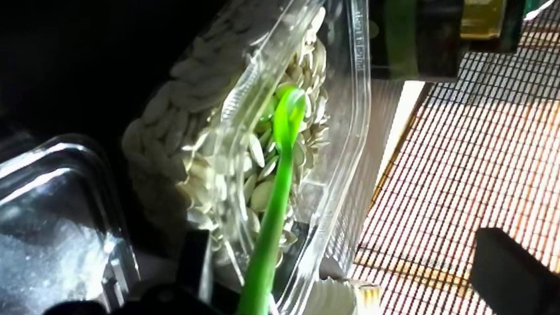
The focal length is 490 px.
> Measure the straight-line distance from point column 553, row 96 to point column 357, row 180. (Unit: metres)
Approx. 1.269 m
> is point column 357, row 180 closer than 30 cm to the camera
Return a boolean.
False
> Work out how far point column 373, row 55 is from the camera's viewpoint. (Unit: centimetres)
Approx. 54.5 cm
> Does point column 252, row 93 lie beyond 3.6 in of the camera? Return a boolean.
True
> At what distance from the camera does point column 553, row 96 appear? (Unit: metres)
Approx. 1.655 m
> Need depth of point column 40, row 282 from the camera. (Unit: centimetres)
Approx. 17.2 cm
